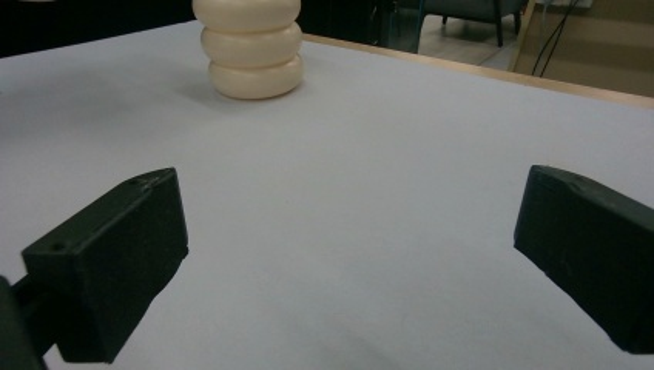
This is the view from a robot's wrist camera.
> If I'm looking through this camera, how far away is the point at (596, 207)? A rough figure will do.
Around 7 cm.
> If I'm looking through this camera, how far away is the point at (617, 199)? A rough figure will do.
Around 7 cm.
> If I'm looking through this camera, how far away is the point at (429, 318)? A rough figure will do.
Around 15 cm.
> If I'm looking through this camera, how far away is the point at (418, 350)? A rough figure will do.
Around 14 cm.
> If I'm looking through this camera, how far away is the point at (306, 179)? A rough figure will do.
Around 24 cm.
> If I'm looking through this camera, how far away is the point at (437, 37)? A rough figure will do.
Around 312 cm.
